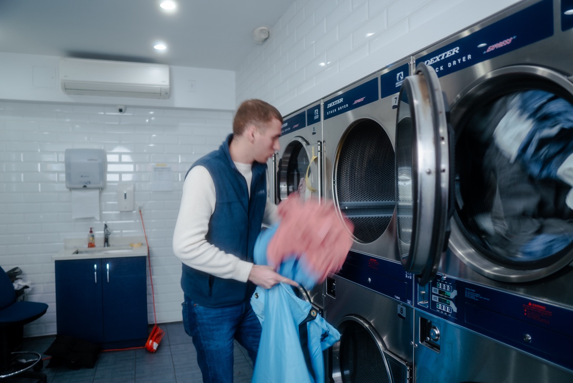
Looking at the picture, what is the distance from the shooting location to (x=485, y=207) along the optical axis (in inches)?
48.2

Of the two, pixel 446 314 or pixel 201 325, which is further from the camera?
pixel 201 325

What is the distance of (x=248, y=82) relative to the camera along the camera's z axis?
3891mm

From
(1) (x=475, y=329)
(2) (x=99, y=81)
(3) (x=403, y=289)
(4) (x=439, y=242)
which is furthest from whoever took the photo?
(2) (x=99, y=81)

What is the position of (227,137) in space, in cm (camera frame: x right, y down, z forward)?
(-28, -26, 176)

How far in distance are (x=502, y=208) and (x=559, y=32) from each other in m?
0.51

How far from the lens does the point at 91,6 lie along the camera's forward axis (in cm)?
273

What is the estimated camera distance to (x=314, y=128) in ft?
7.38

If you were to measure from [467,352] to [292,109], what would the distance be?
78.1 inches

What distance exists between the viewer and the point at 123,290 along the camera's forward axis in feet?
12.0

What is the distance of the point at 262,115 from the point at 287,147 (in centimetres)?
113

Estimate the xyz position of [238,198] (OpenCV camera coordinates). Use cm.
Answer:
(-22, 3, 169)

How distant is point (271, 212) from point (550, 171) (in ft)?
4.24

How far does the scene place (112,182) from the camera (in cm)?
413

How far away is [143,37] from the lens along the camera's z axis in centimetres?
334

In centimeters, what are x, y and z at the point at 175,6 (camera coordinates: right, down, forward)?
(-82, -135, 273)

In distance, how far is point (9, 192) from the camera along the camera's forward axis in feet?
12.7

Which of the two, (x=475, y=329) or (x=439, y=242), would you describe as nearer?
(x=439, y=242)

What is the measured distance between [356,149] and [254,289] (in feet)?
2.89

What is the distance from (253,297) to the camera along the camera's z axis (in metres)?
1.70

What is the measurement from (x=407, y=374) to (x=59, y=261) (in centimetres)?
328

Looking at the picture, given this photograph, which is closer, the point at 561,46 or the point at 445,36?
the point at 561,46

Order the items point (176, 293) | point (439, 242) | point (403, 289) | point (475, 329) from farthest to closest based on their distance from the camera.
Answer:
point (176, 293)
point (403, 289)
point (475, 329)
point (439, 242)
